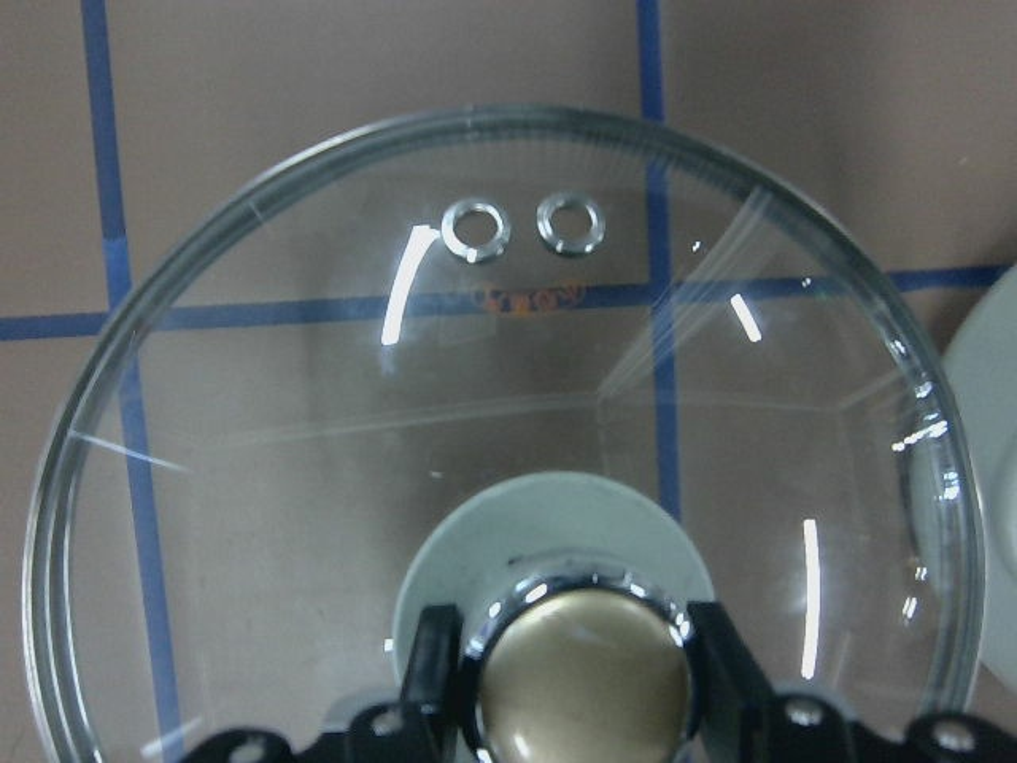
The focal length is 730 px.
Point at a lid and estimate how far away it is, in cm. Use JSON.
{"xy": [450, 305], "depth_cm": 30.7}
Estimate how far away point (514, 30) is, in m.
0.316
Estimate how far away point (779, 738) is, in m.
0.105
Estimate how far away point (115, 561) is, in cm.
32.6
